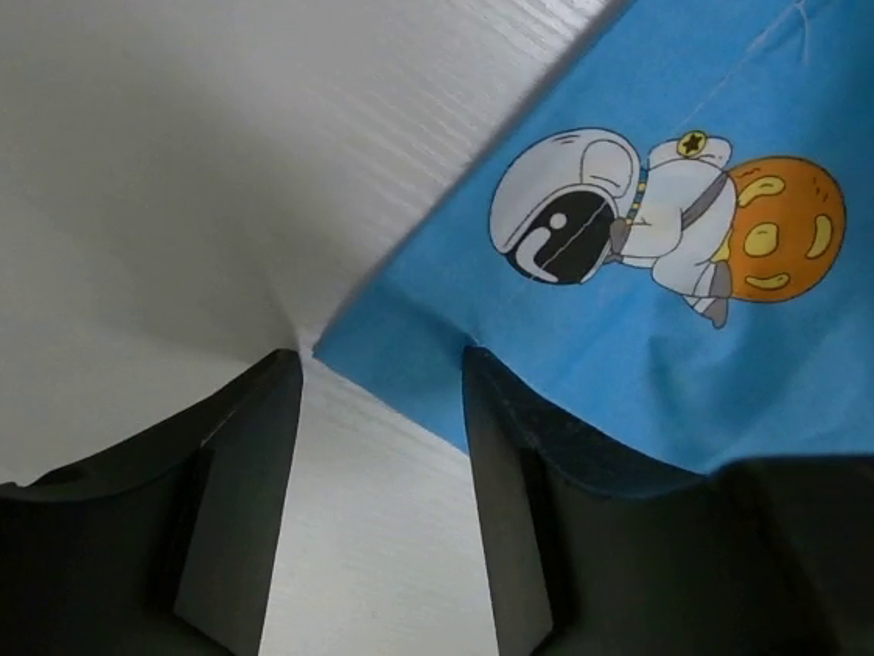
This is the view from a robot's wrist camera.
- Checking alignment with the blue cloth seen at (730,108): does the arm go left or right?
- right
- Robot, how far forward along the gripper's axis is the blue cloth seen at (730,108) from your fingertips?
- roughly 0.034 m
